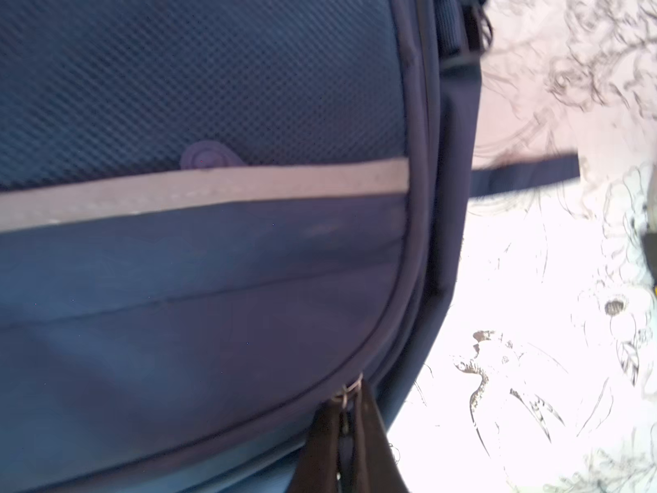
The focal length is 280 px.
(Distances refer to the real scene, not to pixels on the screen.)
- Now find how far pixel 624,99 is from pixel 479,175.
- The distance from pixel 479,175 to pixel 624,99 is 16 cm.
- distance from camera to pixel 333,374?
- Relative to the camera, pixel 333,374 sits at a depth of 12 cm.
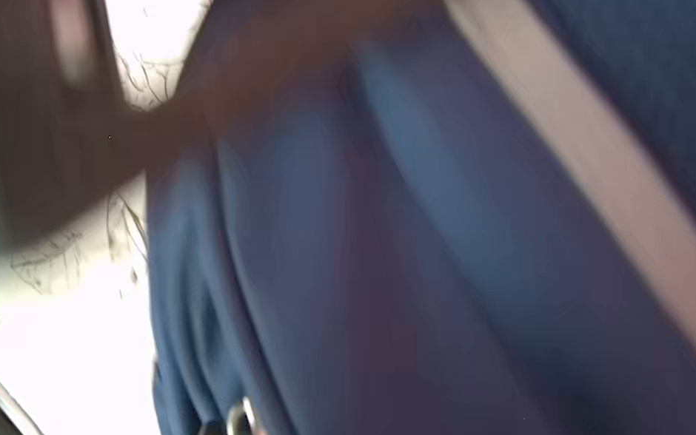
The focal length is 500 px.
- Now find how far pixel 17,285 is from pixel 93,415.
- The distance from pixel 93,415 to pixel 17,285 is 8 cm.
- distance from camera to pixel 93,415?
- Relative to the camera, pixel 93,415 sits at a depth of 26 cm.
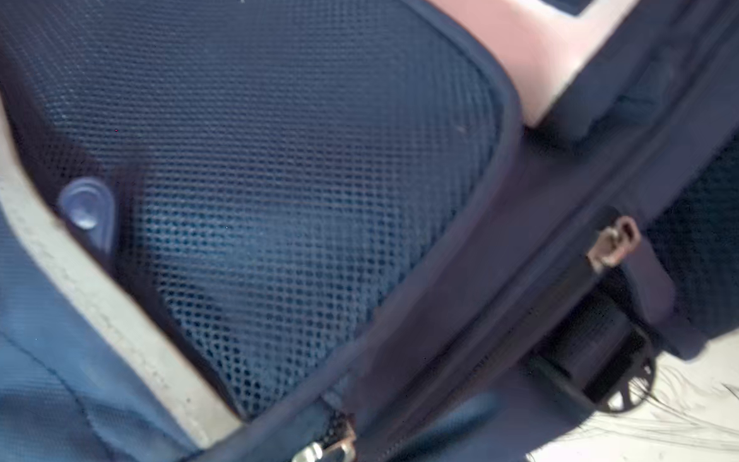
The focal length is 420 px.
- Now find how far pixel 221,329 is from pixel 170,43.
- The distance from pixel 170,43 to pixel 221,329 is 8 cm.
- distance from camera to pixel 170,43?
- Relative to the camera, pixel 170,43 sits at a depth of 12 cm.
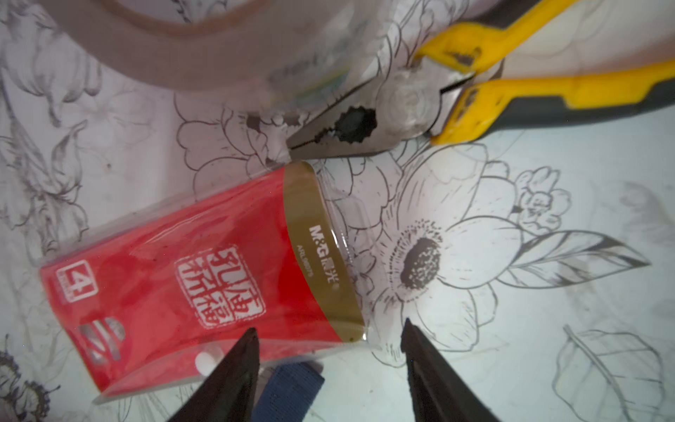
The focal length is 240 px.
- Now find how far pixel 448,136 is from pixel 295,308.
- The distance from pixel 295,308 to pixel 448,136 is 9 cm.
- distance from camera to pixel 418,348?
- Relative to the camera, pixel 418,348 sits at a depth of 8 cm.
